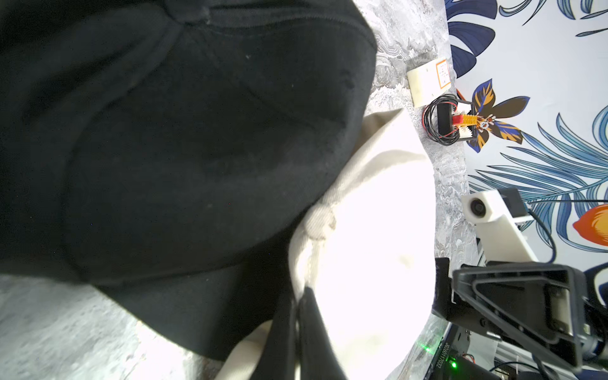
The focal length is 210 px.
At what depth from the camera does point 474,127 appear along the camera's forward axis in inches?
16.17

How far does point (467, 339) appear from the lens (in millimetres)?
395

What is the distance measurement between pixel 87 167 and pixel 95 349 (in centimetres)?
8.6

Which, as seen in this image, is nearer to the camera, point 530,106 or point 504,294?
point 504,294

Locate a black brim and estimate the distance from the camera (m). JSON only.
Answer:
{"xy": [203, 313], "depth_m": 0.128}

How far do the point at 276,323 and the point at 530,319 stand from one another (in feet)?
0.786

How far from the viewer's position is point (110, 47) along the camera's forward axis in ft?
0.281

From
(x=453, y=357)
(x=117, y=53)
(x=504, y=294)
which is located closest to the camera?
(x=117, y=53)

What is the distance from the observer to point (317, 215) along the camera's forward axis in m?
0.097

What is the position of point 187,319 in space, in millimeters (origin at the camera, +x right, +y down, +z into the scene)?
(-65, 76, 123)

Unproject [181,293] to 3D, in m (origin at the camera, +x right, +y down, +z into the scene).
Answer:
(-0.067, 0.061, 0.121)

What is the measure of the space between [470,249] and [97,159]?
590 mm

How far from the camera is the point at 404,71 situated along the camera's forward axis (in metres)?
0.284

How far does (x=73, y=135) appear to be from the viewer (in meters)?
0.079

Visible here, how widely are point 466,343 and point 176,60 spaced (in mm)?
579

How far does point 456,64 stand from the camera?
0.453 meters

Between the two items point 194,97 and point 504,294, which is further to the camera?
point 504,294

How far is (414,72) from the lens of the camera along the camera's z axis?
0.927 ft
